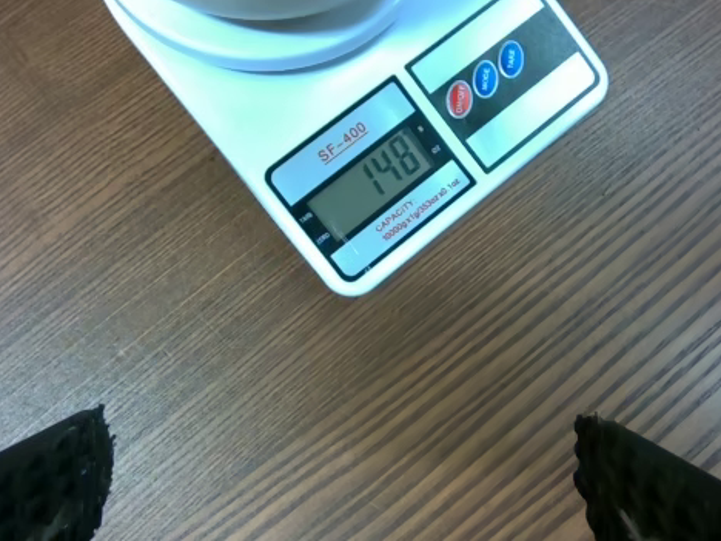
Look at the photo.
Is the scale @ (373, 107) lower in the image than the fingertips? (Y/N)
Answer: N.
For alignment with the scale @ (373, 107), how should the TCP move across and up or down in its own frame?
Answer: 7 millimetres right / 41 millimetres up.
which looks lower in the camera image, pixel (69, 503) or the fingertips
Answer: Pixel (69, 503).
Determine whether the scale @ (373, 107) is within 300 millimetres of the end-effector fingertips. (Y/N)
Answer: Y.
